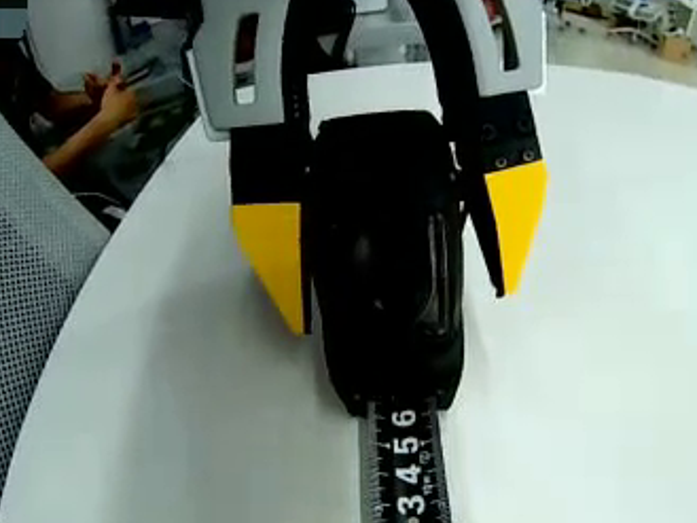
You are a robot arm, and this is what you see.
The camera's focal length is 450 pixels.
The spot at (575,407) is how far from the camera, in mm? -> 141
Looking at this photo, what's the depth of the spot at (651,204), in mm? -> 230
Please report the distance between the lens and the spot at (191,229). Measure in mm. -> 283
